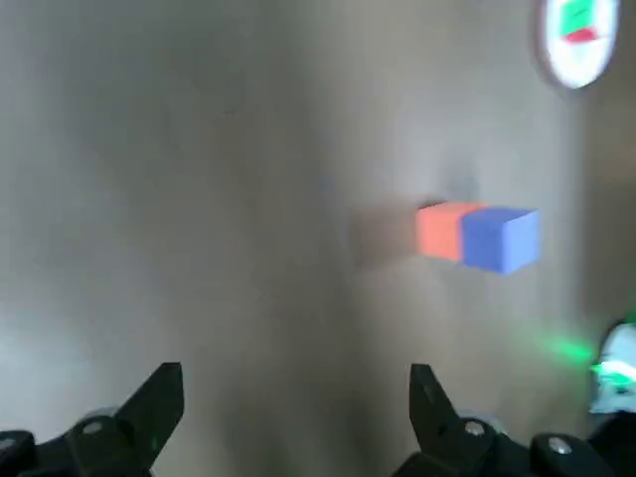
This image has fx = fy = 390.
Q1. Please work out how wide the purple block near (500, 236) is.
(1) 20 mm
(2) 41 mm
(3) 87 mm
(4) 9 mm
A1. (3)

Q2. What's the z-distance of the orange block near (438, 221) from the camera?
(1) 734 mm
(2) 310 mm
(3) 477 mm
A2. (3)

Q3. So how far away from us is the purple block near (500, 236) in this picture?
(1) 407 mm
(2) 97 mm
(3) 199 mm
A3. (1)

